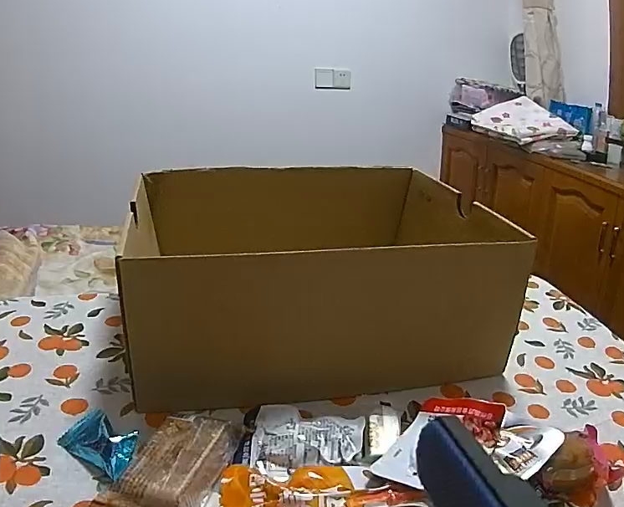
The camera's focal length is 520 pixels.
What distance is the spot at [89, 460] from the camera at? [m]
Its depth is about 0.288 metres.
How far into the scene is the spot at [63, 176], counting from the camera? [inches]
It's 80.6 inches away.
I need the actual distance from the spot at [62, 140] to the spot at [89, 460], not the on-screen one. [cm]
approx 203.4 centimetres
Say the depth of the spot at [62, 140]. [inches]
Around 78.4 inches.
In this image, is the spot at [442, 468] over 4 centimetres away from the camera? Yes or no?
yes
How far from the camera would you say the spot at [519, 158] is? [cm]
192.2 centimetres or so.
